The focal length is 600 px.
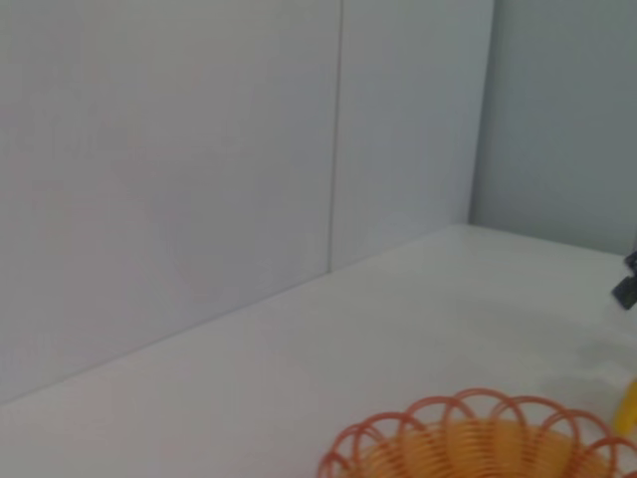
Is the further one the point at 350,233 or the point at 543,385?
the point at 350,233

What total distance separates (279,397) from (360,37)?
0.388 metres

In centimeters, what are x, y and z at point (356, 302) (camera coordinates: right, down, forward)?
(4.6, 6.2, 62.0)

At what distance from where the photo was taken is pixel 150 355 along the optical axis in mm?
500

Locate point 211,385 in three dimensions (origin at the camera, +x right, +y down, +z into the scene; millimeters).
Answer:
(-75, 108, 457)

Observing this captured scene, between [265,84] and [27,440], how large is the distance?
34.0 centimetres

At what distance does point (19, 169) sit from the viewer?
394 millimetres

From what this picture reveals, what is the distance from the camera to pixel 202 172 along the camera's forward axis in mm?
512

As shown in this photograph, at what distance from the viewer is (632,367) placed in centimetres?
50.4

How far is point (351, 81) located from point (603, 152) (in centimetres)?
39.7

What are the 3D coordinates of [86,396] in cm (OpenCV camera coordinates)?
(-16.2, 11.1, 43.8)

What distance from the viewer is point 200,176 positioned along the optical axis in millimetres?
512

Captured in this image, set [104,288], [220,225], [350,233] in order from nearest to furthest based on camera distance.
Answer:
1. [104,288]
2. [220,225]
3. [350,233]

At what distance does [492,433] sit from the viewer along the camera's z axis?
35.7cm

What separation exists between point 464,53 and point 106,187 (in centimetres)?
55.7

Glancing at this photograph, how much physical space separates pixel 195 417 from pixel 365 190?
374 mm

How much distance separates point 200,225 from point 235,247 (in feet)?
0.166

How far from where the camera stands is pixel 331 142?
639 mm

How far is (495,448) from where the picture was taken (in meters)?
0.353

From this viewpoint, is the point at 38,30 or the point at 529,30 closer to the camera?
the point at 38,30

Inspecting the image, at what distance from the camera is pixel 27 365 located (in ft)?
1.418

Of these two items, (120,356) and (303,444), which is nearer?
(303,444)

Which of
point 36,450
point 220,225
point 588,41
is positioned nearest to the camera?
point 36,450
